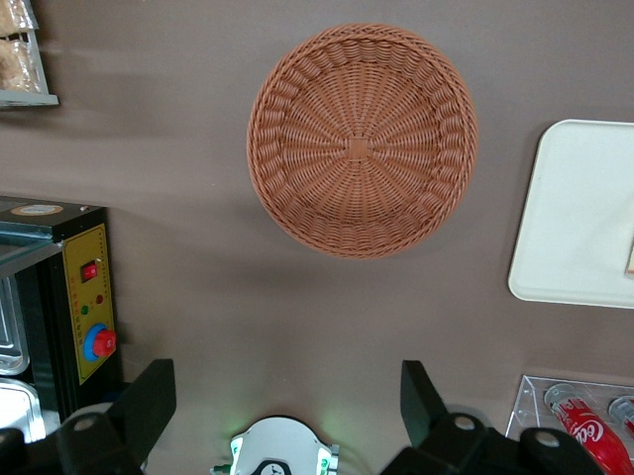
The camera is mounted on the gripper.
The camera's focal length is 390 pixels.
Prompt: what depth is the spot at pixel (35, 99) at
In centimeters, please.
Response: approx. 52.0 cm

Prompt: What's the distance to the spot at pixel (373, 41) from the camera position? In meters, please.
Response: approx. 0.457 m

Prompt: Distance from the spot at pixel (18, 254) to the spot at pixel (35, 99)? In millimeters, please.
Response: approx. 227 mm

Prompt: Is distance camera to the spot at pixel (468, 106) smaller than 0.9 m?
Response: yes

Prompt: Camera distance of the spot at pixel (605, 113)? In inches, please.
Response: approx. 19.9 in

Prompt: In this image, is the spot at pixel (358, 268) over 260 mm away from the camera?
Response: yes

